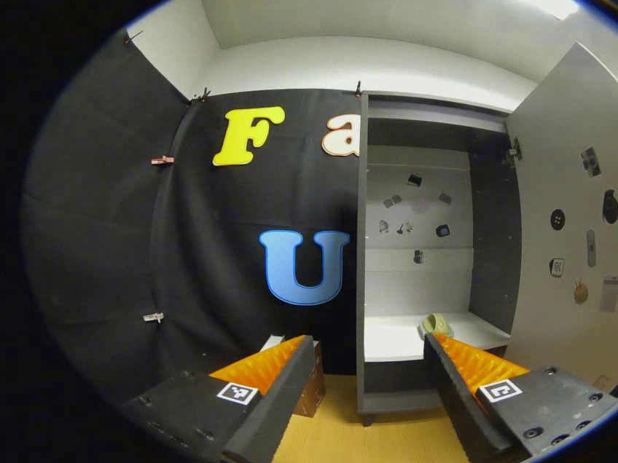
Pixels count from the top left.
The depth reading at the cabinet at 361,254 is forty centimetres.
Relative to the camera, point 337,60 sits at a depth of eighty-eight centimetres.
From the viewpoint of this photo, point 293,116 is eighty-seven centimetres away.
